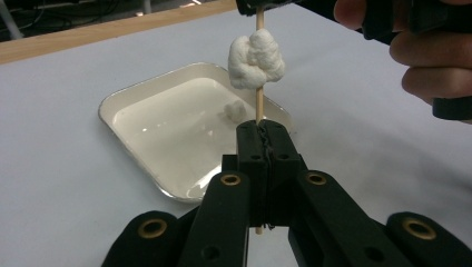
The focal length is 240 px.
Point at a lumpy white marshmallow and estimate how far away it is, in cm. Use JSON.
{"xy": [256, 63], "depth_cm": 12.4}
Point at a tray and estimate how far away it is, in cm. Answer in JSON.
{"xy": [164, 116], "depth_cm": 25.3}
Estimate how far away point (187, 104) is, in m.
0.271
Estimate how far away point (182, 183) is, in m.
0.203
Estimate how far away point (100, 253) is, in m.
0.161
